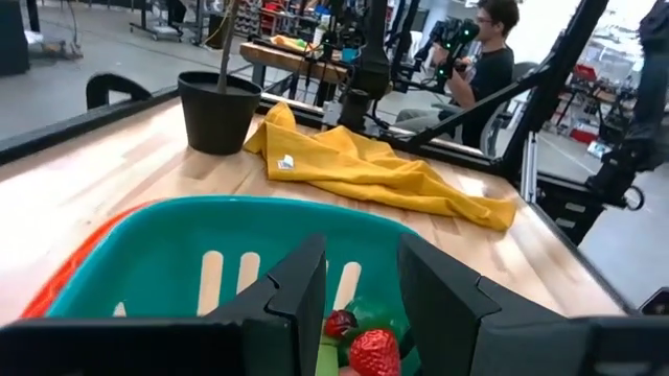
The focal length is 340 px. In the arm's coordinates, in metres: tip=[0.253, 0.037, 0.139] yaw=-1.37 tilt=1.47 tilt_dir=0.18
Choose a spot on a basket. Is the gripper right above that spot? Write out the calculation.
Basket: at (157, 273)
Going straight down, the gripper lands: below the picture
Gap right in the picture ≈ -0.108 m
Gap up in the picture ≈ 0.086 m
Picture right, in the arm's axes = (cos(yaw), sin(yaw)) = (cos(-1.37), sin(-1.37)) = (0.199, -0.980)
Picture up, in the arm's axes = (-sin(yaw), cos(yaw)) = (0.980, 0.199)
Move = gap right × picture right + gap up × picture up = -0.108 × (0.199, -0.980) + 0.086 × (0.980, 0.199) = (0.063, 0.123) m
Target = tip + move = (0.253, 0.037) + (0.063, 0.123) = (0.316, 0.160) m
Length of the move = √(0.063² + 0.123²) = 0.138 m
Lined up (within 0.02 m)? 0.138 ≥ 0.02, so no
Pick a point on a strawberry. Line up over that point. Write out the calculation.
Strawberry: at (372, 350)
Going straight down, the gripper lands: below the picture
Gap right in the picture ≈ 0.035 m
Gap up in the picture ≈ 0.050 m
Picture right, in the arm's axes = (cos(yaw), sin(yaw)) = (cos(-1.37), sin(-1.37)) = (0.199, -0.980)
Picture up, in the arm's axes = (-sin(yaw), cos(yaw)) = (0.980, 0.199)
Move = gap right × picture right + gap up × picture up = 0.035 × (0.199, -0.980) + 0.050 × (0.980, 0.199) = (0.056, -0.024) m
Target = tip + move = (0.253, 0.037) + (0.056, -0.024) = (0.309, 0.013) m
Length of the move = √(0.056² + (-0.024)²) = 0.061 m
Lined up before moving (within 0.02 m)? 0.061 ≥ 0.02, so no
